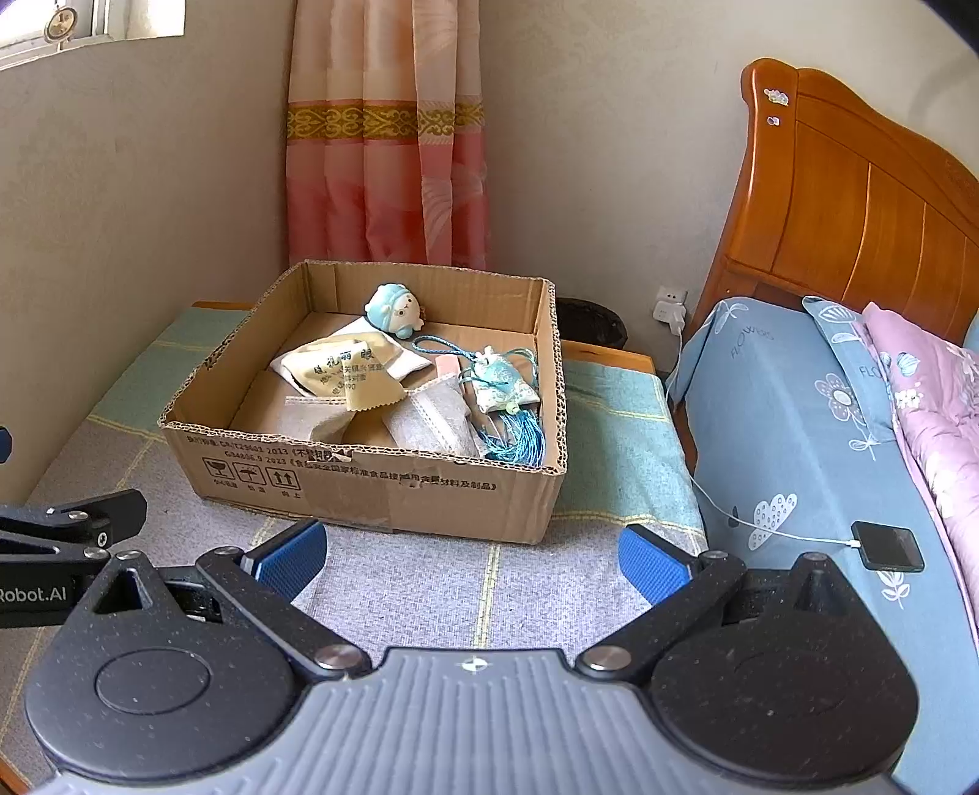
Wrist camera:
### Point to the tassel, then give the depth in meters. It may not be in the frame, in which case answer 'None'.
(521, 438), 0.331 metres

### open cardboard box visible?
Yes

